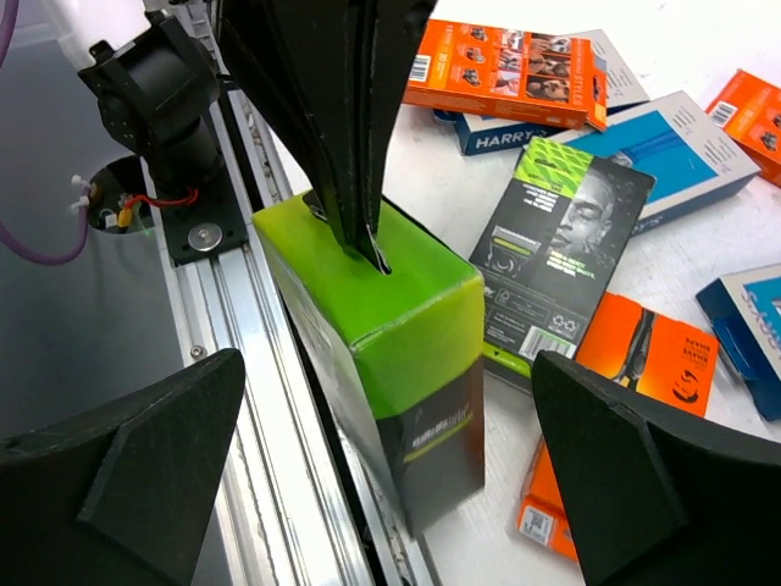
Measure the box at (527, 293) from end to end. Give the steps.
Real span ~ 18.3 cm
Edge pixels: (492, 372), (592, 155)
Apparent span = sqrt((592 - 492)**2 + (372 - 155)**2) = 239 px
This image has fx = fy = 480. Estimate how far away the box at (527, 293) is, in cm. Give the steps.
Distance = focal length * real span / apparent span = 480 * 18.3 / 239 = 36.8 cm
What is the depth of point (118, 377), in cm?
37.6
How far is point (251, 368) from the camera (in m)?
0.381
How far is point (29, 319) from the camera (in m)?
0.397
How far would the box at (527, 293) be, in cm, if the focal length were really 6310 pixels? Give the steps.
Distance = focal length * real span / apparent span = 6310 * 18.3 / 239 = 483.2 cm
